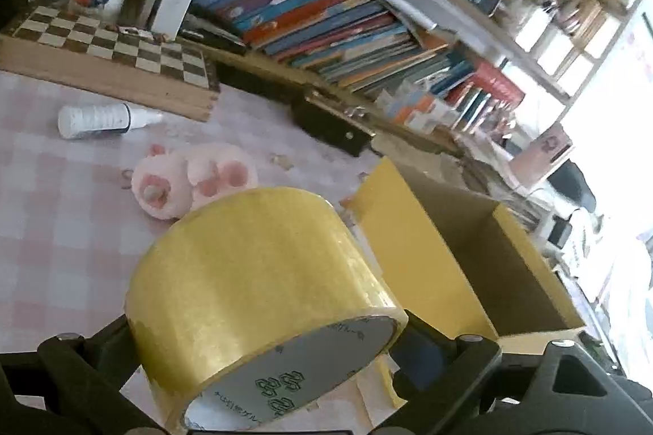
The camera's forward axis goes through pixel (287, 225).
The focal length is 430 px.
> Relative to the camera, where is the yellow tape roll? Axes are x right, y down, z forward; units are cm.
(-0.3, 2.0, 9.1)
